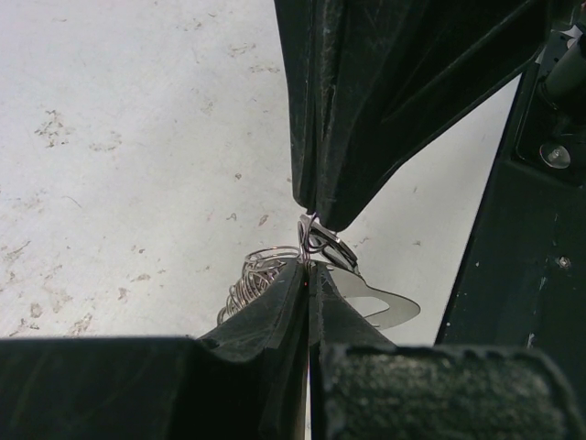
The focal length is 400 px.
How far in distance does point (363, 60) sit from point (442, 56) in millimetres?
24

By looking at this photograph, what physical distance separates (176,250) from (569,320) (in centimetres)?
31.0

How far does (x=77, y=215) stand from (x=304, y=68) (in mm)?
273

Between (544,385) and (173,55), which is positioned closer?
(544,385)

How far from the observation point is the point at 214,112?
0.36m

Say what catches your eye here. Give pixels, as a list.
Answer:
- keyring [257, 273]

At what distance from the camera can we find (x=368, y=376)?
0.03 metres

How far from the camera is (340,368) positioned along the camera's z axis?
3.1 centimetres

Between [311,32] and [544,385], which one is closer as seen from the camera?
[544,385]

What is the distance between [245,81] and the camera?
37.6 centimetres

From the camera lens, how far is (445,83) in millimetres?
97

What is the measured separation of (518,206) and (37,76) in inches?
17.26

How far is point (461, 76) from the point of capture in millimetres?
98

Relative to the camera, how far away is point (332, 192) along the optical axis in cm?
10.8

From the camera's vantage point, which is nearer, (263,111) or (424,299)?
(424,299)

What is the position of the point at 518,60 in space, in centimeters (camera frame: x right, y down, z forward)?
(6.1, -4.3, 10.2)

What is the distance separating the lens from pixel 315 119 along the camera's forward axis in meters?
0.10

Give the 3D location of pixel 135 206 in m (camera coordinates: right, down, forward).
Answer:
(-0.120, -0.010, 0.315)
